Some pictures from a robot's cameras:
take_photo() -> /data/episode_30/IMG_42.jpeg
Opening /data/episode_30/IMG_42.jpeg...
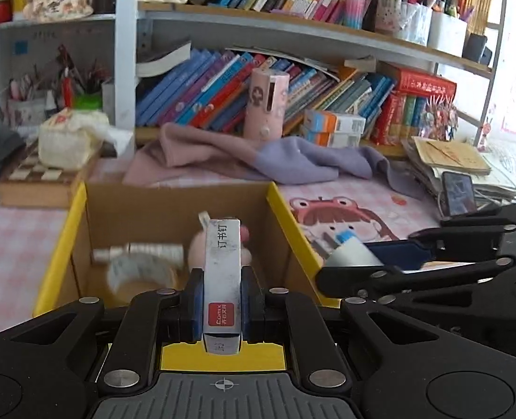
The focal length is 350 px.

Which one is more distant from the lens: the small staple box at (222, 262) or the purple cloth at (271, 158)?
purple cloth
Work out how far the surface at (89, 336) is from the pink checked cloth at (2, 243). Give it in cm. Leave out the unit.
48.4
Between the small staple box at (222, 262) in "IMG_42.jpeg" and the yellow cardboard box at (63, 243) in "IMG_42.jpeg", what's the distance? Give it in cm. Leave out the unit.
22.2
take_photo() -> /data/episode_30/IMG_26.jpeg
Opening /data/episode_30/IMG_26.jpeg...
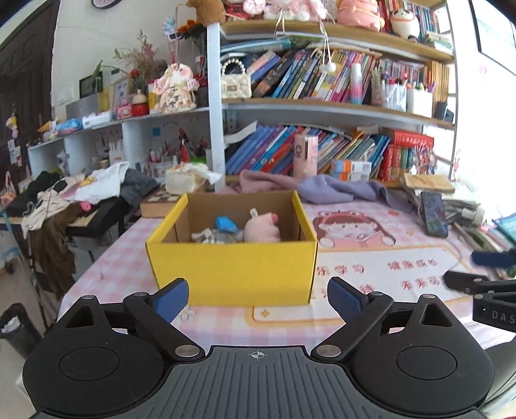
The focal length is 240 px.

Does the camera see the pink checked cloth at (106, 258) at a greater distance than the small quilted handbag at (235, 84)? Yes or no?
No.
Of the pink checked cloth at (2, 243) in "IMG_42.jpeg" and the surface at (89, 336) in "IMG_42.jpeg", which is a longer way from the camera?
pink checked cloth at (2, 243) in "IMG_42.jpeg"
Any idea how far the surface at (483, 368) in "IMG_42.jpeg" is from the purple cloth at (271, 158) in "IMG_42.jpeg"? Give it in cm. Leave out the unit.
63.3
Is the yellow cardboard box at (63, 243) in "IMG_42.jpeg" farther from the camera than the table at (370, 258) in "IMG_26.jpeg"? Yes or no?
No.
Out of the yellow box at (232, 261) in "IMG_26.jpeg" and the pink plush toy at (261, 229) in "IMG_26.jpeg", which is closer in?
yellow box
